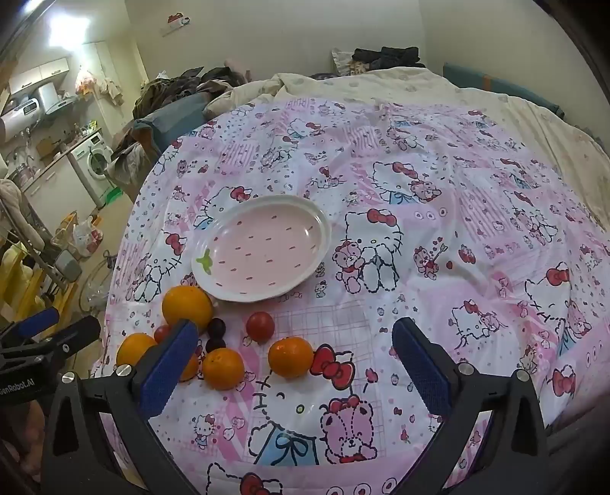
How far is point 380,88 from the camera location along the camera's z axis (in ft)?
2.969

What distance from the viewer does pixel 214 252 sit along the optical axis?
340 millimetres

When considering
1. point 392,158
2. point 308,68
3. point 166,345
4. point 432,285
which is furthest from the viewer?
point 308,68

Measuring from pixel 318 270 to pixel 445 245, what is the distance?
17.5 cm

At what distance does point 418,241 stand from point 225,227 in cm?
29.2

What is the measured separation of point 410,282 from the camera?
0.847ft

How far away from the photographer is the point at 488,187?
0.305 m

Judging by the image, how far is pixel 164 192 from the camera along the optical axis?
0.474m

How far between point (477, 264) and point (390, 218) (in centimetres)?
13.9

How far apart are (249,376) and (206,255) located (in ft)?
0.615

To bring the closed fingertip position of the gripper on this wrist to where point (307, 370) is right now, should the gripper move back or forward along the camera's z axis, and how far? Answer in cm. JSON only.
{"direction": "forward", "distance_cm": 6.8}

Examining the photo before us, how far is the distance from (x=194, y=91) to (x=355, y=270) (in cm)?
94.7

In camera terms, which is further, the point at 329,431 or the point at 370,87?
the point at 370,87

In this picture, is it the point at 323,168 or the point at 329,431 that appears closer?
the point at 329,431

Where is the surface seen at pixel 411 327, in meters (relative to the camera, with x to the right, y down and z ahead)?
(0.050, 0.032, 0.090)

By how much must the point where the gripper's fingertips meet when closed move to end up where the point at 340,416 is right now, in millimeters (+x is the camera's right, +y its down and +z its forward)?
(36, 98, 29)

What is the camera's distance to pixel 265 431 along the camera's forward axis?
16.0cm

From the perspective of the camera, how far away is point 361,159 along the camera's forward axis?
45.1 centimetres

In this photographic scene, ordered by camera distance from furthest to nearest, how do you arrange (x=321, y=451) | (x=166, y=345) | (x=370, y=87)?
(x=370, y=87)
(x=321, y=451)
(x=166, y=345)

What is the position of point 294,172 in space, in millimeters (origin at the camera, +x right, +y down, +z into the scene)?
(-2, -161, 445)

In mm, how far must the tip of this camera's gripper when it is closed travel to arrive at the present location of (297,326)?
120

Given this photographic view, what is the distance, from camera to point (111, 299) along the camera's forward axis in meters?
0.349

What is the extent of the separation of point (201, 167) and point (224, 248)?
0.924ft

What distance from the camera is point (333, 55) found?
1146mm

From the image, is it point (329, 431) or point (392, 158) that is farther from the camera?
point (392, 158)

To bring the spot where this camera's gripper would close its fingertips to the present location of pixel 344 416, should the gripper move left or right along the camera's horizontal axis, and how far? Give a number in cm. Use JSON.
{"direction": "right", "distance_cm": 3.9}

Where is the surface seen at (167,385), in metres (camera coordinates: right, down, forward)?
(-0.049, 0.051, 0.070)
